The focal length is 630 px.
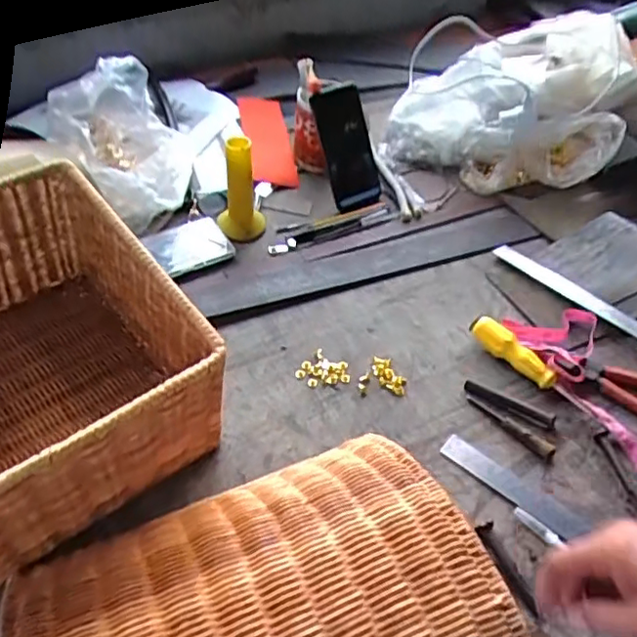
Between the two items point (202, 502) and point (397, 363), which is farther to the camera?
point (397, 363)

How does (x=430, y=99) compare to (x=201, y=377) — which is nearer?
(x=201, y=377)

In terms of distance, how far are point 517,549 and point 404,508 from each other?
14.6cm

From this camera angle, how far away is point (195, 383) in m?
0.467

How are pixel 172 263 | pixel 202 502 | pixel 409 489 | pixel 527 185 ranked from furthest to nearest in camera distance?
1. pixel 527 185
2. pixel 172 263
3. pixel 202 502
4. pixel 409 489

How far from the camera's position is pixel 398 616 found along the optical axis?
1.376 ft

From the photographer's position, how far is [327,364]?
2.198 feet

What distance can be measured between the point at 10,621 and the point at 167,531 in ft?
0.395

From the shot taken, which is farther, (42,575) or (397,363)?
(397,363)

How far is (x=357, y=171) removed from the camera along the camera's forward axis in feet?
2.908

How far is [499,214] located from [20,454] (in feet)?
2.187

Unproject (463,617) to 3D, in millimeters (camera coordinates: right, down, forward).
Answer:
(98, 203, 425)

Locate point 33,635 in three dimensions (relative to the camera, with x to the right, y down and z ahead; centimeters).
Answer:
(-18.7, 20.8, 41.1)

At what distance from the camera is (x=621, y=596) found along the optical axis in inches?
16.37

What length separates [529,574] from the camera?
1.751 feet

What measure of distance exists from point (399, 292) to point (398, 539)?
357mm

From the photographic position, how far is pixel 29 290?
663 millimetres

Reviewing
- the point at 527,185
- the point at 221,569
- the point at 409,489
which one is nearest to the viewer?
the point at 221,569

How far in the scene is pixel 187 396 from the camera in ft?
1.555

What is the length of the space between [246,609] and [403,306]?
1.349 feet

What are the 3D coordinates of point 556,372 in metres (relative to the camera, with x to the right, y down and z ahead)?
(0.248, 0.057, 0.655)

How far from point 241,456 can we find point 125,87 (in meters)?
0.528

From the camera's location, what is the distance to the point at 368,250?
80.1cm
